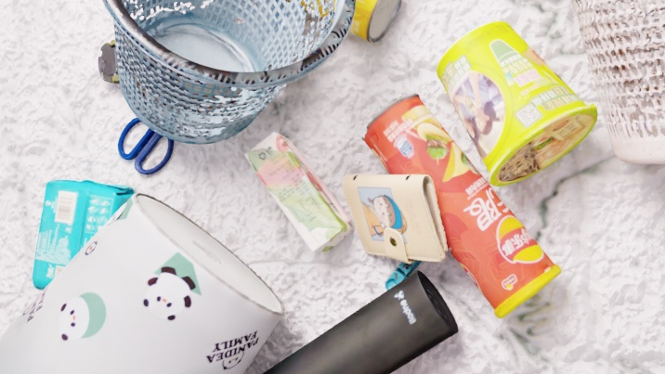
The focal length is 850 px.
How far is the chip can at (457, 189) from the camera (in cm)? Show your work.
Edges: (389, 106), (532, 296)
True span across the line of sight: about 22.1 cm
Span in pixels = sqrt((532 - 389)^2 + (296 - 106)^2) = 238 px
Depth = focal length * true span / span in pixels = 850 * 22.1 / 238 = 78.9 cm
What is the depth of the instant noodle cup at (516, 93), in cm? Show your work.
Edges: (482, 25), (551, 164)
True span across the line of sight: about 14.1 cm
Span in pixels = sqrt((551 - 482)^2 + (164 - 25)^2) = 155 px
Depth = focal length * true span / span in pixels = 850 * 14.1 / 155 = 77.3 cm
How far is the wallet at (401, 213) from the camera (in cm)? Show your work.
Edges: (344, 177), (443, 259)
True span across the line of sight: about 12.0 cm
Span in pixels = sqrt((443 - 344)^2 + (259 - 177)^2) = 129 px
Depth = focal length * true span / span in pixels = 850 * 12.0 / 129 = 79.1 cm
